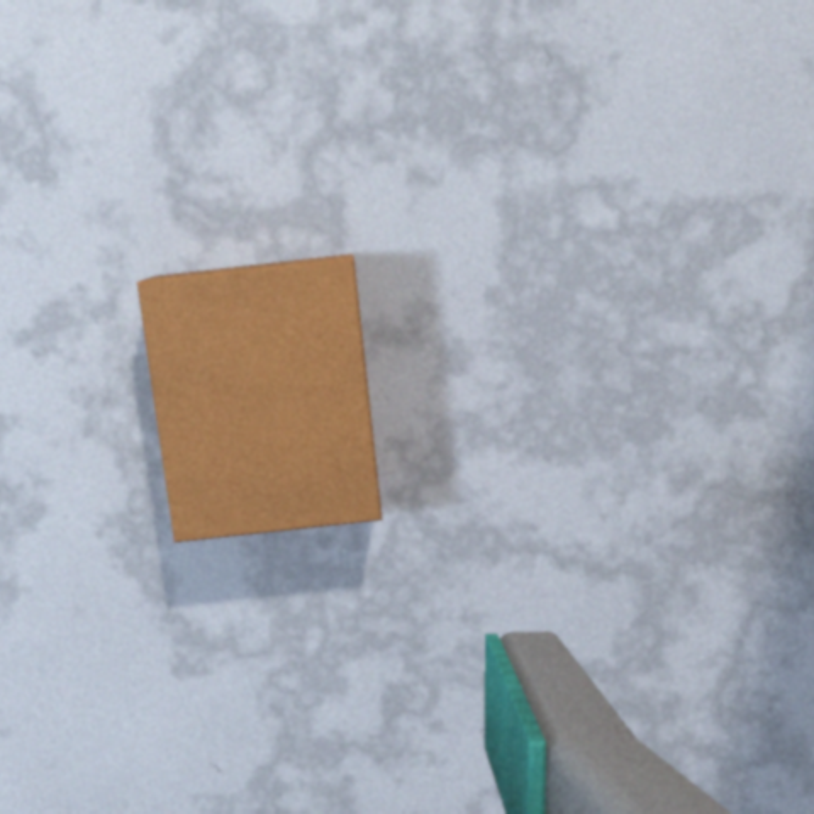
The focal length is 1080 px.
Is the spot at 124,56 left or right of the gripper, and by how much? Give it in cm. Roughly is fine. Use signs: + is right.
Answer: -4
Give me the fingertip distance to the box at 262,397. Give it in cm. Roughly is fine.
Answer: 15
Compute the left/right, up/down and forward/back components of the move to the spot at 134,43, in the hand frame. Give it in cm. Roughly is fine. Count right and up and forward as positive.
Answer: (-3, 10, 18)
In the wrist camera image, what side-to-side and up-down translation aligns the tool tip with the spot at 463,411? Give it in cm. Roughly is fine. Use signs: + is right and up.
Answer: (6, 0)
With 40 cm more along my pointing direction, would I still be short of the spot at 463,411?
Answer: No.
